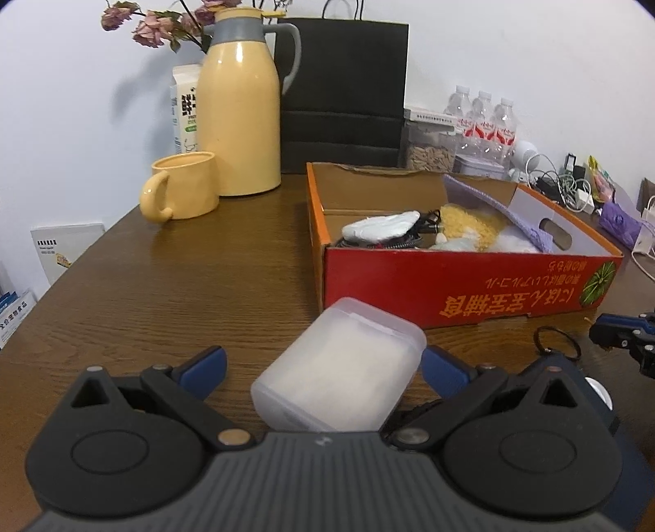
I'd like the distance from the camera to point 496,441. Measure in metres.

0.05 m

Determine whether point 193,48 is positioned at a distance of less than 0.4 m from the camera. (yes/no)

no

